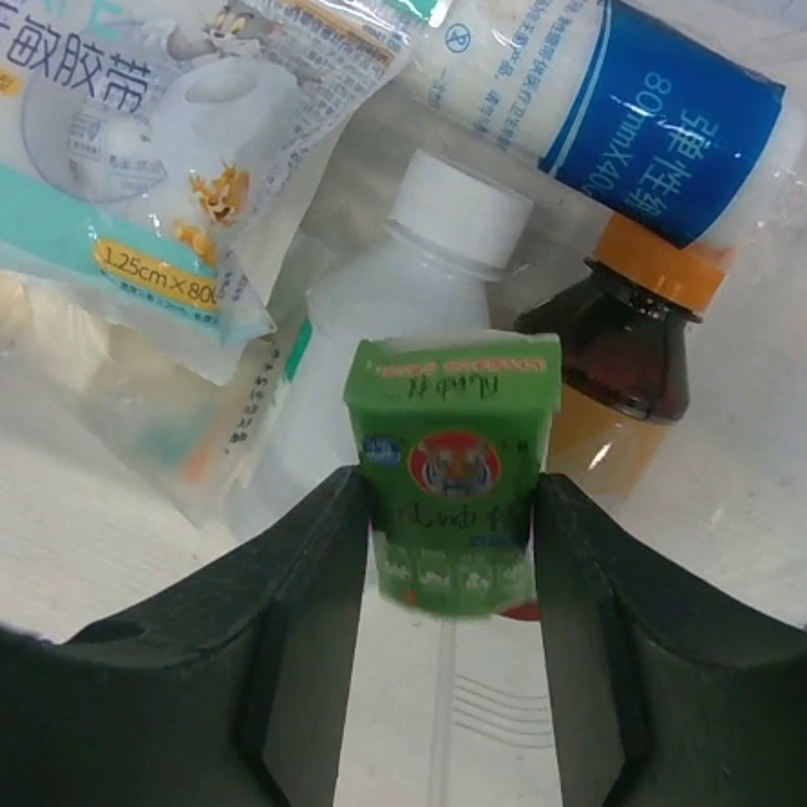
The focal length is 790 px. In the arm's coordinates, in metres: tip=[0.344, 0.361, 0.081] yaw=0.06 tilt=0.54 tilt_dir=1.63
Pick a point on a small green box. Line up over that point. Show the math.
Small green box: at (455, 444)
Going straight down, the gripper lands at: (448, 482)
Offset right in the image ≈ 0.002 m
Offset up in the image ≈ 0.016 m
Image right, in the arm's axes = (cos(yaw), sin(yaw)) = (cos(0.06), sin(0.06)) = (0.998, 0.060)
Image up, in the arm's axes = (-sin(yaw), cos(yaw)) = (-0.060, 0.998)
Move = offset right × image right + offset up × image up = 0.002 × (0.998, 0.060) + 0.016 × (-0.060, 0.998) = (0.001, 0.016) m
Target = tip + move = (0.344, 0.361) + (0.001, 0.016) = (0.345, 0.377) m
Distance to move = √(0.001² + 0.016²) = 0.016 m
Lined up before moving (within 0.02 m)? 0.016 < 0.02, so yes
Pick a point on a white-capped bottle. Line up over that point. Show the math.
White-capped bottle: at (418, 270)
Going straight down, the gripper lands at: (448, 482)
Offset right in the image ≈ -0.007 m
Offset up in the image ≈ 0.035 m
Image right, in the arm's axes = (cos(yaw), sin(yaw)) = (cos(0.06), sin(0.06)) = (0.998, 0.060)
Image up, in the arm's axes = (-sin(yaw), cos(yaw)) = (-0.060, 0.998)
Move = offset right × image right + offset up × image up = -0.007 × (0.998, 0.060) + 0.035 × (-0.060, 0.998) = (-0.009, 0.035) m
Target = tip + move = (0.344, 0.361) + (-0.009, 0.035) = (0.335, 0.396) m
Distance to move = √((-0.009)² + 0.035²) = 0.036 m
Lined up before moving (within 0.02 m)? 0.036 ≥ 0.02, so no
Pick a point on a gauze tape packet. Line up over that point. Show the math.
Gauze tape packet: at (120, 154)
Going straight down, the gripper lands at: (448, 482)
Offset right in the image ≈ -0.051 m
Offset up in the image ≈ 0.060 m
Image right, in the arm's axes = (cos(yaw), sin(yaw)) = (cos(0.06), sin(0.06)) = (0.998, 0.060)
Image up, in the arm's axes = (-sin(yaw), cos(yaw)) = (-0.060, 0.998)
Move = offset right × image right + offset up × image up = -0.051 × (0.998, 0.060) + 0.060 × (-0.060, 0.998) = (-0.054, 0.057) m
Target = tip + move = (0.344, 0.361) + (-0.054, 0.057) = (0.290, 0.418) m
Distance to move = √((-0.054)² + 0.057²) = 0.079 m
Lined up before moving (within 0.02 m)? 0.079 ≥ 0.02, so no
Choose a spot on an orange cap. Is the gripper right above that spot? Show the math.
Orange cap: at (659, 266)
Going straight down, the gripper lands at: (448, 482)
Offset right in the image ≈ 0.044 m
Offset up in the image ≈ 0.035 m
Image right, in the arm's axes = (cos(yaw), sin(yaw)) = (cos(0.06), sin(0.06)) = (0.998, 0.060)
Image up, in the arm's axes = (-sin(yaw), cos(yaw)) = (-0.060, 0.998)
Move = offset right × image right + offset up × image up = 0.044 × (0.998, 0.060) + 0.035 × (-0.060, 0.998) = (0.042, 0.038) m
Target = tip + move = (0.344, 0.361) + (0.042, 0.038) = (0.386, 0.399) m
Distance to move = √(0.042² + 0.038²) = 0.057 m
Lined up (within 0.02 m)? 0.057 ≥ 0.02, so no
